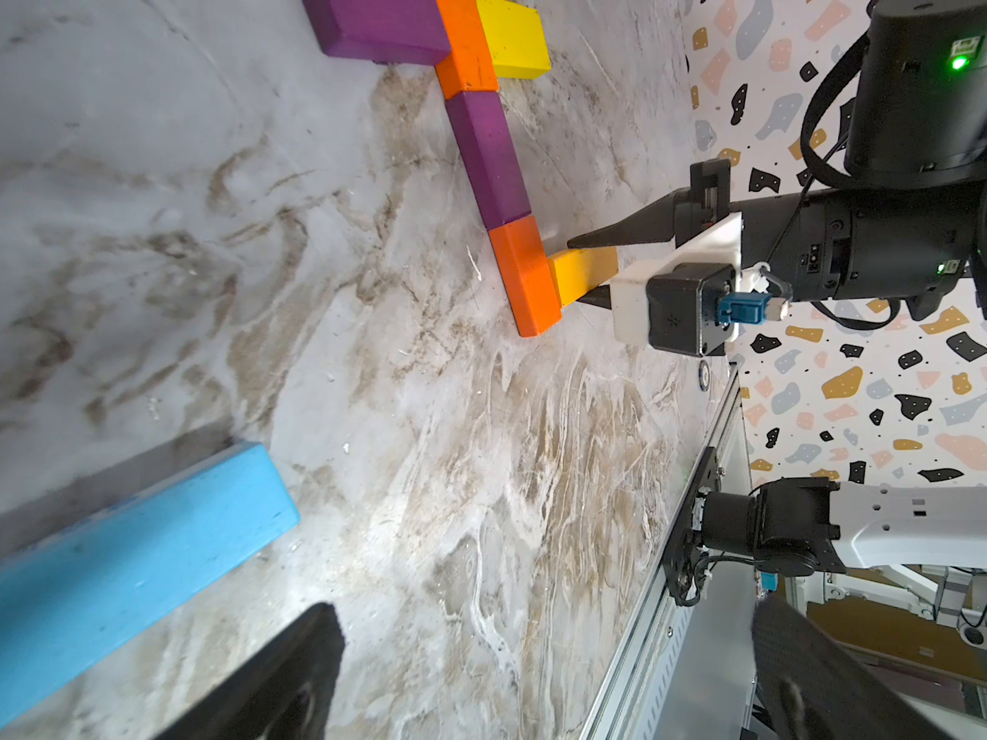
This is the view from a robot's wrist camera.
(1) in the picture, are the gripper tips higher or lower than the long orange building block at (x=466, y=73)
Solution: In the picture, the gripper tips appear lower than the long orange building block at (x=466, y=73).
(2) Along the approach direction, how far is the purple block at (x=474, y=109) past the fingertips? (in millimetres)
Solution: Approx. 181 millimetres.
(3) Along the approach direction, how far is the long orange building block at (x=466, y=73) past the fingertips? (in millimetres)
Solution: Approx. 183 millimetres.
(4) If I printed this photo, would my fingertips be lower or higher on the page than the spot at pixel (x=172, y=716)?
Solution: In the photo, the fingertips appear higher than the spot at pixel (x=172, y=716).
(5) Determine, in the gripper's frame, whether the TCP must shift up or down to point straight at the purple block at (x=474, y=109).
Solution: In the gripper's own frame, pointing straight at the purple block at (x=474, y=109) requires the gripper to move up.
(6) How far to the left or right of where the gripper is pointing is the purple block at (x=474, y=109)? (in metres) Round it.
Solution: Maybe 0.04 metres to the left.
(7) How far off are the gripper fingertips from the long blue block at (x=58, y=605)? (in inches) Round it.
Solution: Looks like 4 inches.
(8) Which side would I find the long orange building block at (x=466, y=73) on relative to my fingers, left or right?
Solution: Left, no doubt.
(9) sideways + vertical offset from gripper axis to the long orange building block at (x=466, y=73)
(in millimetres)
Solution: Move 39 millimetres to the left and 123 millimetres up.
